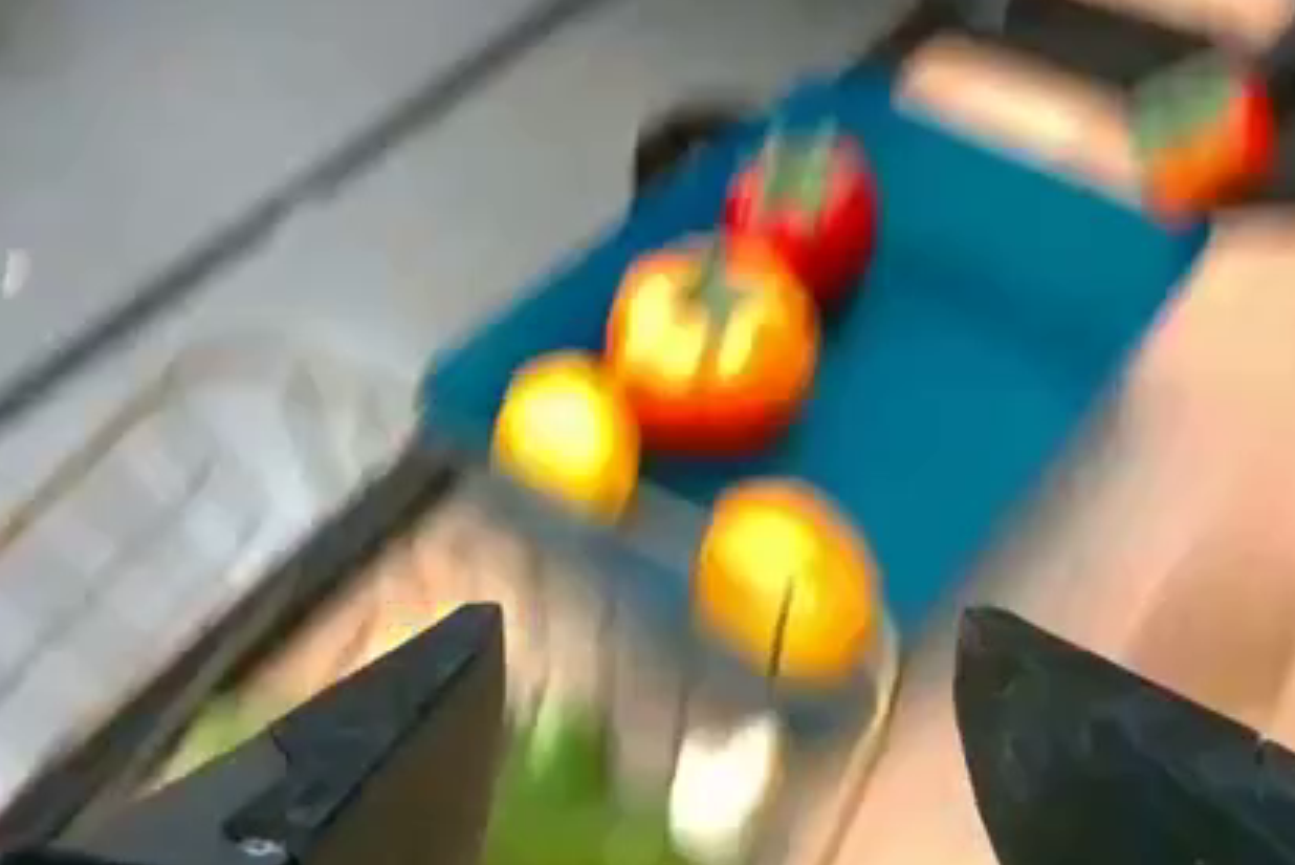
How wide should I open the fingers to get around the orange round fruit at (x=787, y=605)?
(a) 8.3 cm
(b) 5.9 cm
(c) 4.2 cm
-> (b)
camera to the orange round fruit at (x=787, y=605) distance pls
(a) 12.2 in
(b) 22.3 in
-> (a)
